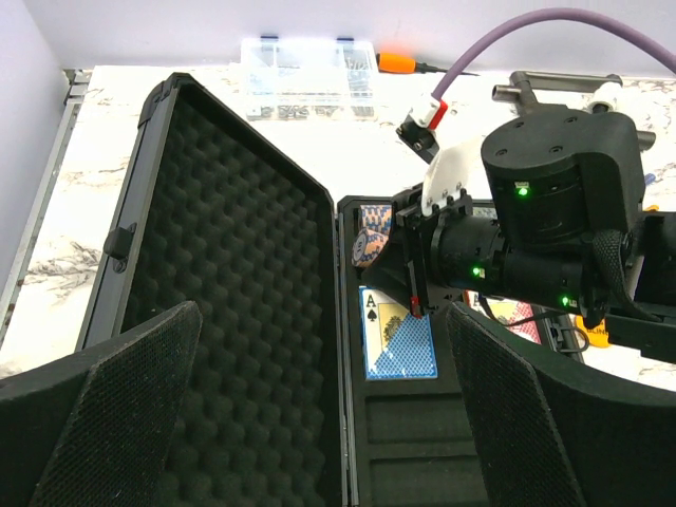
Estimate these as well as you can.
The surface at (230, 427) is farther from the camera than the surface at (470, 416) by 15.9 cm.
The nearer to the camera, of the surface at (23, 192) and the surface at (555, 385), is the surface at (555, 385).
The straight-line distance between the surface at (68, 153) and the surface at (555, 385) is 63.0 cm.
Measured from the camera, the surface at (190, 450) is 25.8 cm away.
Relative to the camera, the surface at (42, 277) sits at a depth of 44.8 cm.
